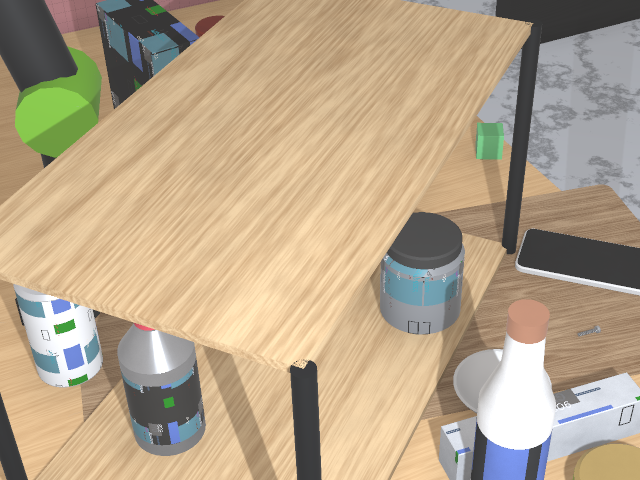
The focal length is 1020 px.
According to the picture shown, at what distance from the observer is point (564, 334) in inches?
41.67

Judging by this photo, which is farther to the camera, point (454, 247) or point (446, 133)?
point (454, 247)

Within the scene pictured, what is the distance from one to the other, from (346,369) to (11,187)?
54.1 cm

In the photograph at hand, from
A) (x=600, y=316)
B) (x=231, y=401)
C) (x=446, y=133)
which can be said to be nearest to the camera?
(x=446, y=133)

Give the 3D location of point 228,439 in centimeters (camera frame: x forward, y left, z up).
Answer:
(94.9, 8.5, -18.5)

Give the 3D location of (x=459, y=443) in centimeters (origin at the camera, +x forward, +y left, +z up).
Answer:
(88.7, -12.1, -17.7)

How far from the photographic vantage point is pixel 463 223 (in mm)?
1212

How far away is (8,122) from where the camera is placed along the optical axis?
4.669ft

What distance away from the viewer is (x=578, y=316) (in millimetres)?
1079

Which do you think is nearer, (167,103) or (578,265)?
(167,103)

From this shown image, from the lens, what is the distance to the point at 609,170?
2.802 meters

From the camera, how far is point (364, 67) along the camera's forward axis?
3.067 feet

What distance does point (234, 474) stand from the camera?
36.10 inches

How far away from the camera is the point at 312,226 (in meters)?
0.748

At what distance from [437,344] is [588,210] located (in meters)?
0.308

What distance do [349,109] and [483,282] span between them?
324 millimetres

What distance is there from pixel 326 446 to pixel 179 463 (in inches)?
5.31
